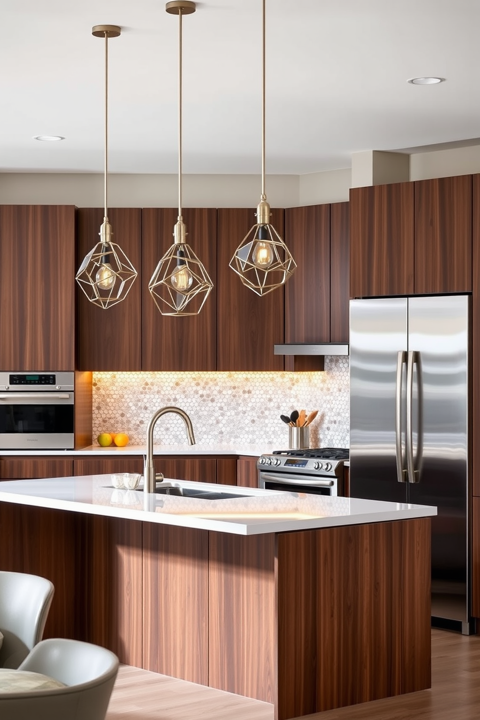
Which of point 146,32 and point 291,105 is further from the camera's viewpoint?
point 291,105

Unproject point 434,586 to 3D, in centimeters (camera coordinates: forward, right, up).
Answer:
(564, 112, -131)

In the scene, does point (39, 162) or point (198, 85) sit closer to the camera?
point (198, 85)

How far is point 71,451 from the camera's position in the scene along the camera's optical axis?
660cm

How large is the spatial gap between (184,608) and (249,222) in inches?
125

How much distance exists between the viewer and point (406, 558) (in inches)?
164

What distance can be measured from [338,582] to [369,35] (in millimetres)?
2284

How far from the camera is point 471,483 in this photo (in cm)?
551

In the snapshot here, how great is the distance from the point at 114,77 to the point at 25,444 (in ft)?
9.29

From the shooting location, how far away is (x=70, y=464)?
21.4 ft

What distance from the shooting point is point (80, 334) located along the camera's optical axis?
679 centimetres

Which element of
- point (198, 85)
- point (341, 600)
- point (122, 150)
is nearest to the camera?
point (341, 600)

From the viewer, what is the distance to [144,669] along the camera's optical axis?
4.69 meters

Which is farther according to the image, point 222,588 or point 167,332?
point 167,332

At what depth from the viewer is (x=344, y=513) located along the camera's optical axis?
12.9 feet

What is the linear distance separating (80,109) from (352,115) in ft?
4.95

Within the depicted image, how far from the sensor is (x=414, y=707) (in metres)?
4.06

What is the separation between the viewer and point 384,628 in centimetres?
410

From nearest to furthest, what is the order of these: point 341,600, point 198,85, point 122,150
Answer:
point 341,600
point 198,85
point 122,150

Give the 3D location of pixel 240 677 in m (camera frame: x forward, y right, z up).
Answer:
(4.18, 0.00, -1.35)

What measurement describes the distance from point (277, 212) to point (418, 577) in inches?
129

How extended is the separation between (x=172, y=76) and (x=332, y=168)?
2.38 metres

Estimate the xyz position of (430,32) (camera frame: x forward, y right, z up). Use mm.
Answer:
(4098, 797, 1371)
